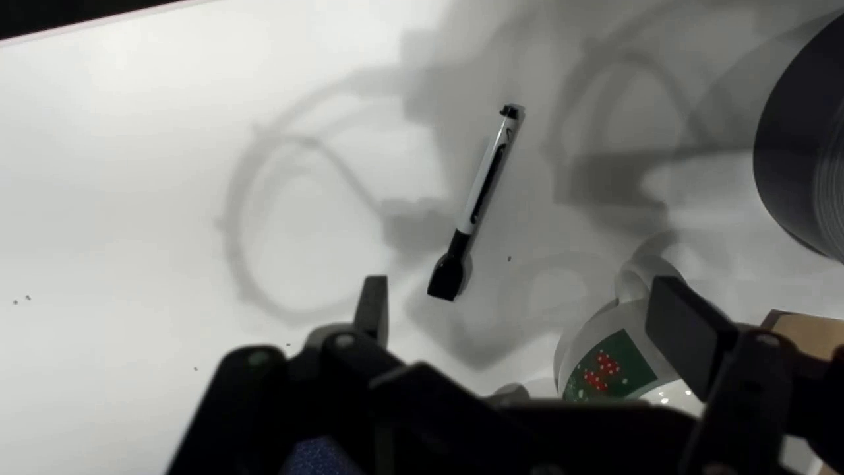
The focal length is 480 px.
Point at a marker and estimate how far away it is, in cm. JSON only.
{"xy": [446, 279], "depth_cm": 29.5}
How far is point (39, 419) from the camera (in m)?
0.36
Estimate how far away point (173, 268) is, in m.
0.31
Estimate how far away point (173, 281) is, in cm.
31.2
